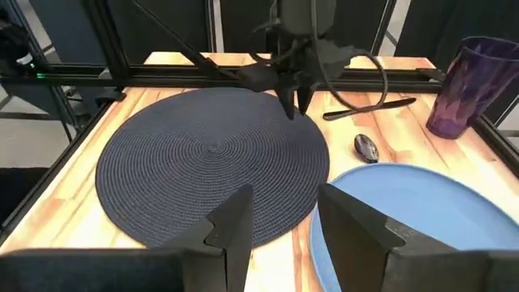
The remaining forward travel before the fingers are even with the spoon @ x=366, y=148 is 31 centimetres.
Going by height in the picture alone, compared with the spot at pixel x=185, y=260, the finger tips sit higher.
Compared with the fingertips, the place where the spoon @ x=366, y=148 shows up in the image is higher.
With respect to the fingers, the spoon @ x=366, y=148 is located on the right.
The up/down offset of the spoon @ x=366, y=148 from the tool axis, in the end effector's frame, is 10 centimetres down.
